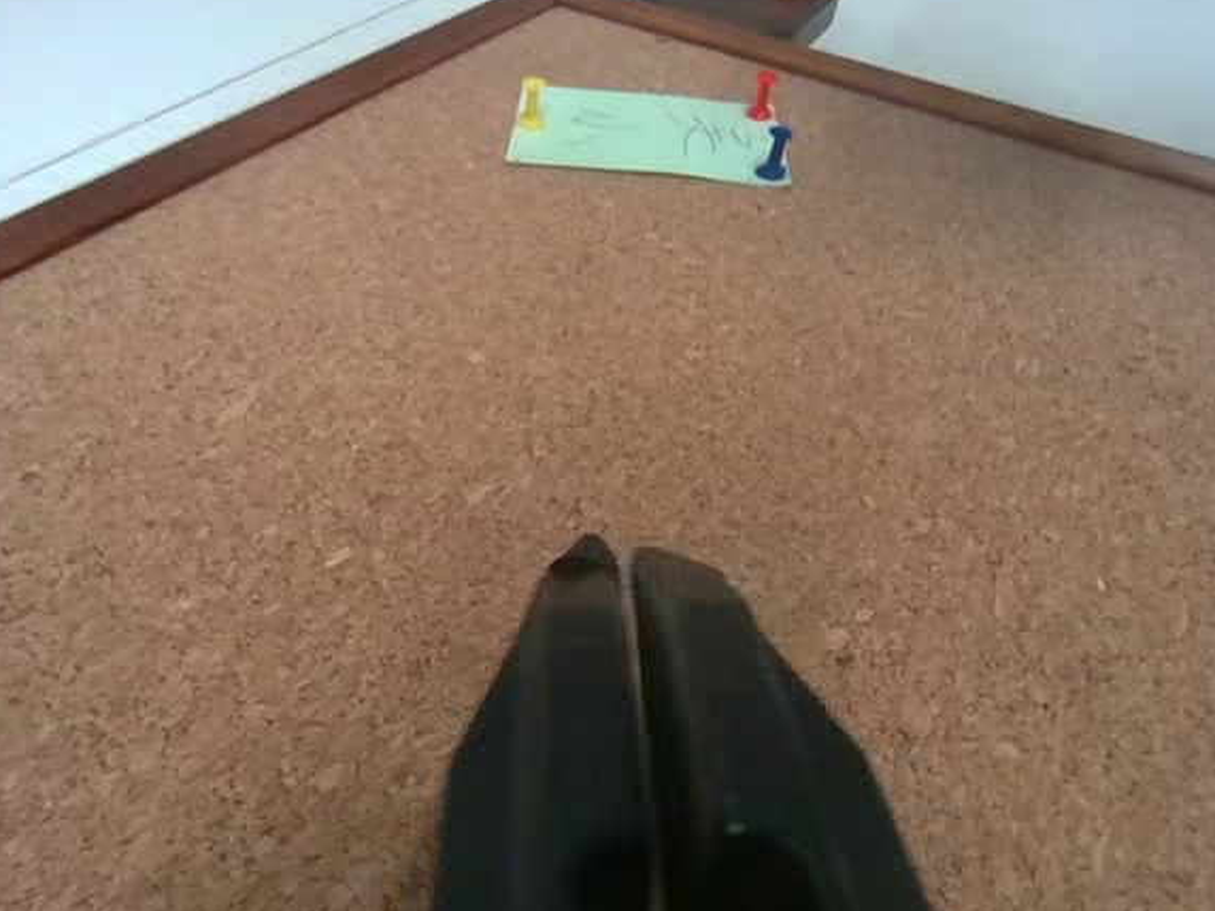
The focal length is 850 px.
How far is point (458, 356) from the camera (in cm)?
16.6
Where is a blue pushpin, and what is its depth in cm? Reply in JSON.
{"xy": [773, 171], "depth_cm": 22.0}
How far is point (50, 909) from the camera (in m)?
0.098
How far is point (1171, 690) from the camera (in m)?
0.124
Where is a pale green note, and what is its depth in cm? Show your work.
Position in the image: (626, 133)
Edge pixels: (546, 124), (770, 146)
Size in pixels = √((770 - 546)² + (146 - 124)²) = 225 px
Actual size ≈ 6.2 cm
Distance from the camera = focal length × actual size / size in pixels = 850 × 6.2 / 225 = 23.4 cm
